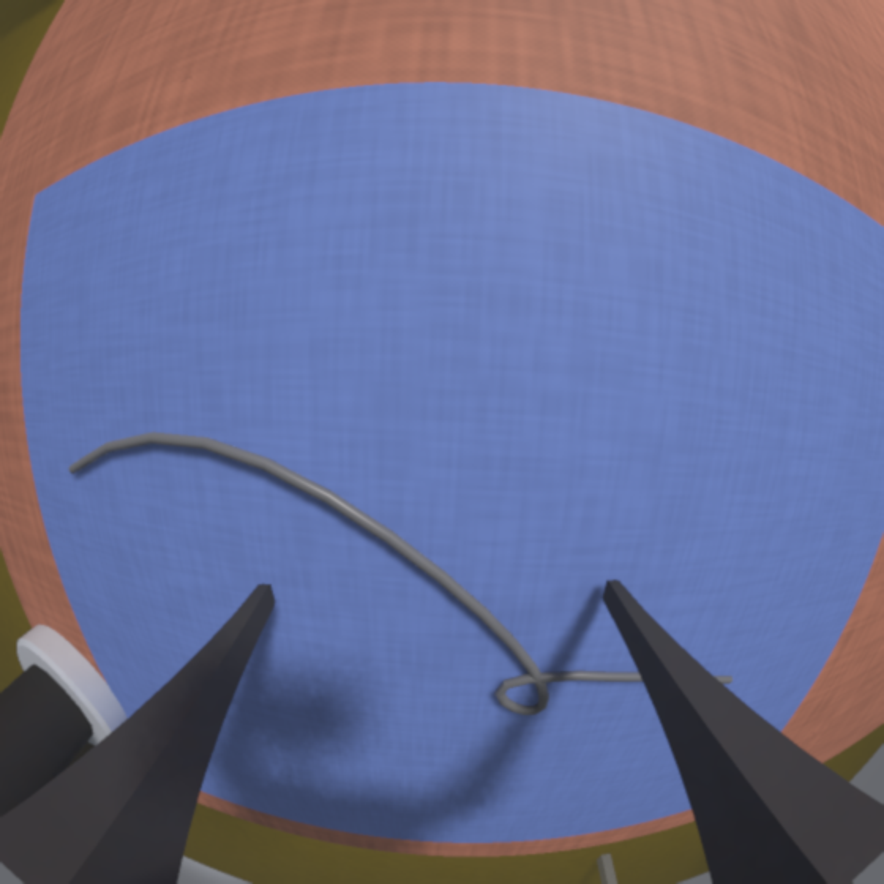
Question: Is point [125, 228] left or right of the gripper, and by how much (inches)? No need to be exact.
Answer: 4 in left

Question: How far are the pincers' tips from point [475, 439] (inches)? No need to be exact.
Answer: 2 in

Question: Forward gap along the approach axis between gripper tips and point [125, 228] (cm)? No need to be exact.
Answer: 2 cm

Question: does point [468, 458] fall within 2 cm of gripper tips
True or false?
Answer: false

